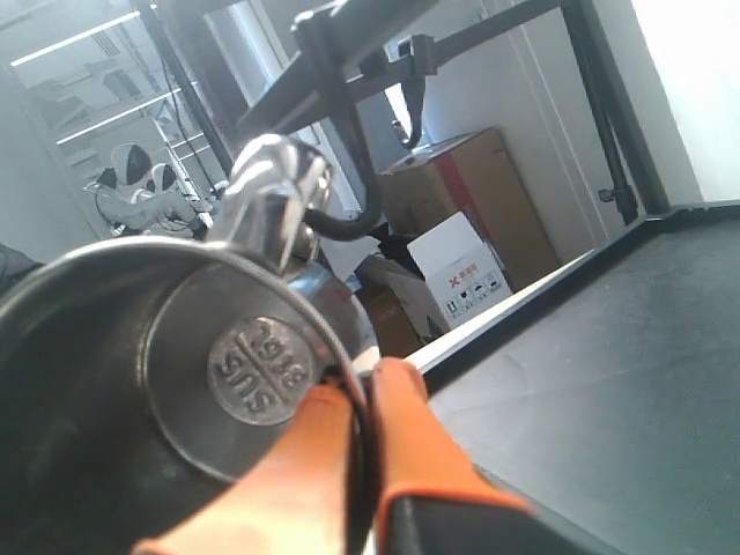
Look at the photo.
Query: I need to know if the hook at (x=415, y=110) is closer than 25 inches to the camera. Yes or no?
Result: yes
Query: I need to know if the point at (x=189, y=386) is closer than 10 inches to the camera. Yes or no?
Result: yes
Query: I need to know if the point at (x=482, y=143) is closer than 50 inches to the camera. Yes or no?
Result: no
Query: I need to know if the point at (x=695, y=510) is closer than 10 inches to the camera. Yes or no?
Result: yes
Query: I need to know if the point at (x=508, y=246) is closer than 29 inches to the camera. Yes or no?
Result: no
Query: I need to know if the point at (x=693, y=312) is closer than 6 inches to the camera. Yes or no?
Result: no
